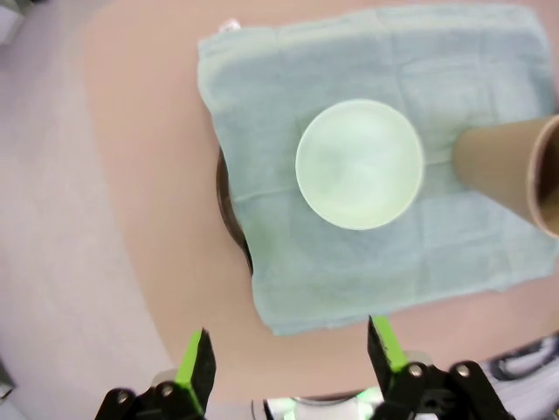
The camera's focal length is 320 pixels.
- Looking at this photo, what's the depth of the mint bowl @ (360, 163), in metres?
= 0.305
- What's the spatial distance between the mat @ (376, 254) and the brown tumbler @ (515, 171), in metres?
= 0.192
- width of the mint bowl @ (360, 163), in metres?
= 0.124
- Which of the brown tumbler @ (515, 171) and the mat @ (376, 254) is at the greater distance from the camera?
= mat
